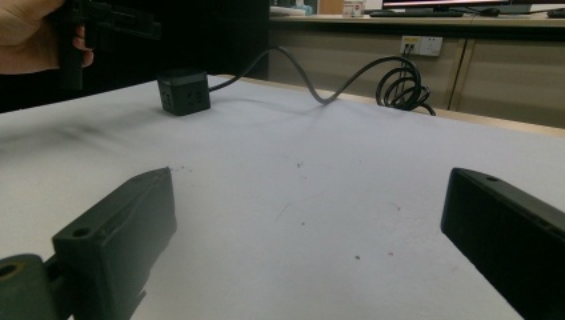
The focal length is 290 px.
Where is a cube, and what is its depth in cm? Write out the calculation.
Location: (183, 92)
Edges: (160, 94), (208, 89)
Apparent span = sqrt((208 - 160)^2 + (94 - 89)^2) = 48 px
Actual span: about 7.0 cm
Depth = focal length * actual span / apparent span = 290 * 7.0 / 48 = 42.3 cm
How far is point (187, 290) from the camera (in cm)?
16.7
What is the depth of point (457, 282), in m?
0.166
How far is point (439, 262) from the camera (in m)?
0.179
